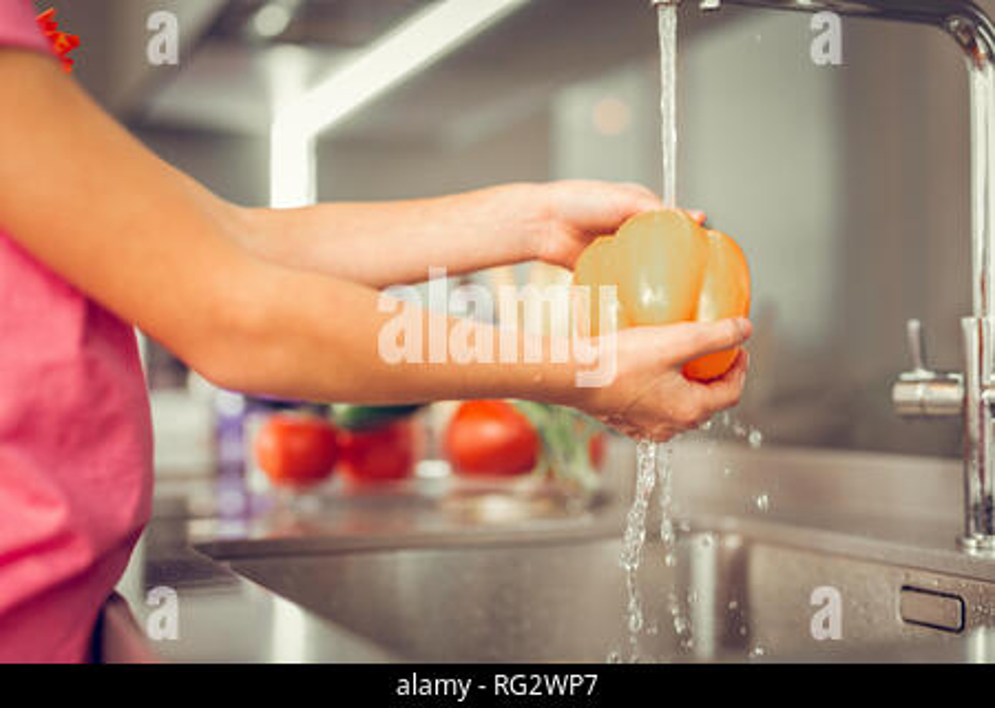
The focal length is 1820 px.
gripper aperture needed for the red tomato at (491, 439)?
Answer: 0.07 metres
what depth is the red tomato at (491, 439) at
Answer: 1.42 metres
